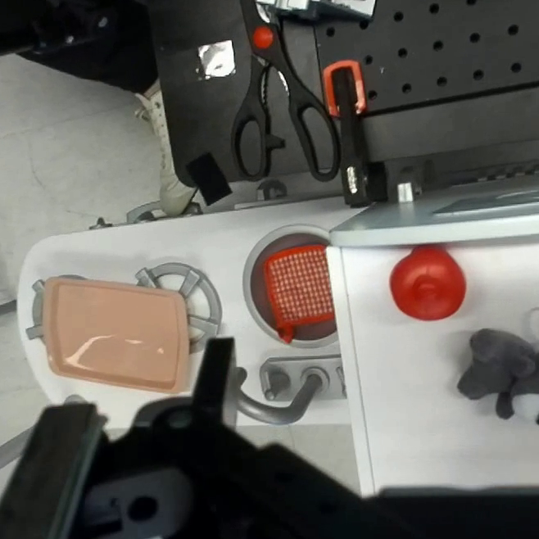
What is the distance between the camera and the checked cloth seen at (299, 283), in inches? Depth: 31.7 inches.
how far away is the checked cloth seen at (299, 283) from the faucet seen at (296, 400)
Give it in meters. Just about 0.176 meters.
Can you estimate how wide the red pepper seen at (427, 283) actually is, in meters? About 0.038 meters.
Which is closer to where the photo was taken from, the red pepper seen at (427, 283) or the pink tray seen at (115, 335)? The red pepper is nearer.
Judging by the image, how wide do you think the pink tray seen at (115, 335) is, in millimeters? My estimate is 150 millimeters.
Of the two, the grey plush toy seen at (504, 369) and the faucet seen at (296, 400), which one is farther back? Farther: the faucet
